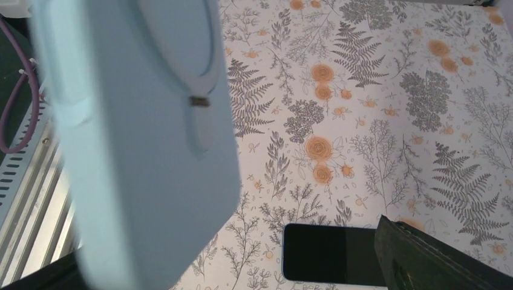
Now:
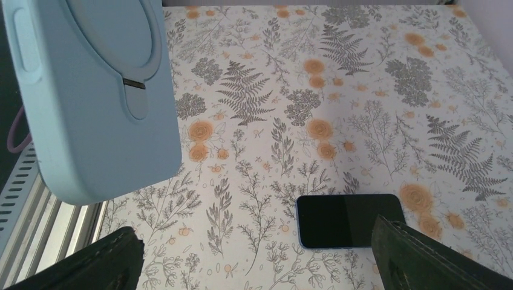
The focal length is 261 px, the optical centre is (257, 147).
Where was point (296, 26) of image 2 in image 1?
[309, 22]
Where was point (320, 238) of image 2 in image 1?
[303, 271]
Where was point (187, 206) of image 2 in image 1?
hidden
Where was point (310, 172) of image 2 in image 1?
[302, 196]
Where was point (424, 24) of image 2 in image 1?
[453, 30]
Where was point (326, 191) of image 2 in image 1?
[316, 219]
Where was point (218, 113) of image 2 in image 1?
hidden
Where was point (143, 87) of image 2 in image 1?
moved
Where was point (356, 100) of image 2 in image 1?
[363, 118]
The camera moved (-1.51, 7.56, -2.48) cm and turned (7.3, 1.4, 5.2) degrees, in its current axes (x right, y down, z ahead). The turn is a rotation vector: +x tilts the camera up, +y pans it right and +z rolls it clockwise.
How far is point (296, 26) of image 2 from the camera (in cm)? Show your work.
Match in image 1: (309, 22)
Lens distortion: small
With the camera's turn undone = (309, 22) rotated by (-7.3, -1.4, -5.2) degrees = (290, 57)
Parallax in y = 57 - 26 = 31 px
Pixels from centre = 57 - 147 = -90 px
Depth = (focal length * move down - pixels from centre * move ahead) / parallax = (261 * 7.56 - (-90) * (-2.48)) / 31 = (1973.16 - 223.2) / 31 = 1749.96 / 31 = 56.5 cm
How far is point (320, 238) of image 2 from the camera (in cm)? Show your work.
Match in image 1: (303, 271)
Lens distortion: small
With the camera's turn undone = (303, 271) rotated by (-7.3, -1.4, -5.2) degrees = (313, 309)
Parallax in y = 309 - 238 = 71 px
Pixels from centre = 309 - 147 = 162 px
Depth = (focal length * move down - pixels from centre * move ahead) / parallax = (261 * 7.56 - 162 * (-2.48)) / 71 = (1973.16 - (-401.76)) / 71 = 2374.92 / 71 = 33.4 cm
